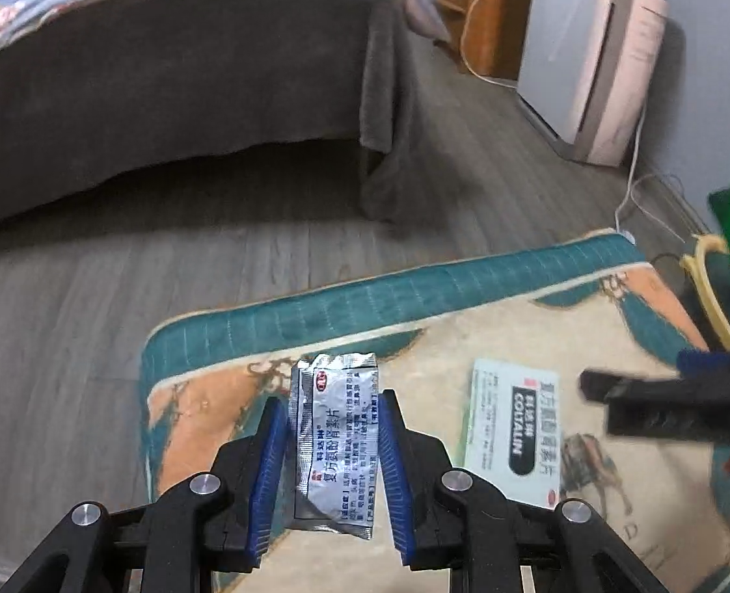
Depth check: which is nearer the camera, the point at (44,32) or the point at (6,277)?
the point at (44,32)
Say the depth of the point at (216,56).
54.7 cm
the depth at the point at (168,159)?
67.6 cm
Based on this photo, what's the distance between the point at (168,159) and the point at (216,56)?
23.0 cm
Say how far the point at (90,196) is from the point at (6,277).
29.9 cm
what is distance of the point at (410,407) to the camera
27.8 cm
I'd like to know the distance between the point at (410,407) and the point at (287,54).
57.1 cm
